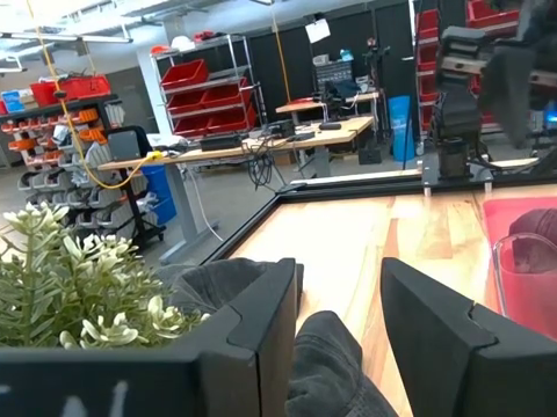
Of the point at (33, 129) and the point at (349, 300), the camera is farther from the point at (33, 129).
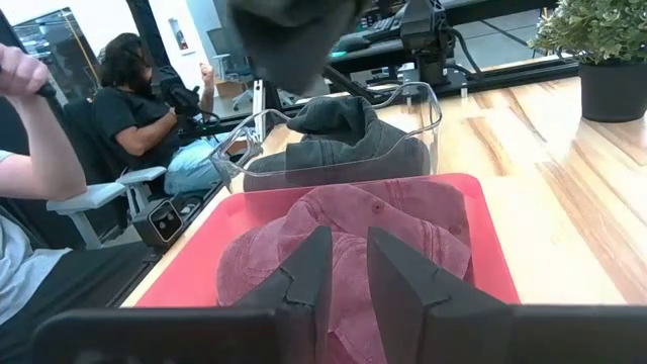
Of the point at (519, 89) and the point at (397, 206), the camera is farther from the point at (519, 89).
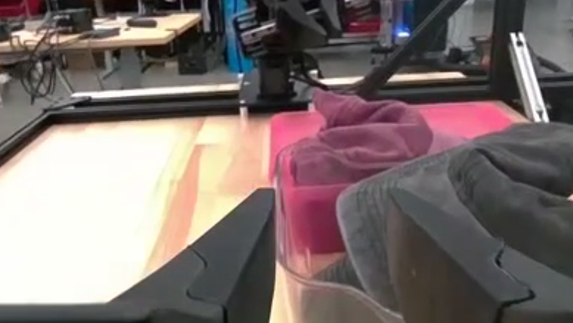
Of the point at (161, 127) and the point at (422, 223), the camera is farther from the point at (161, 127).
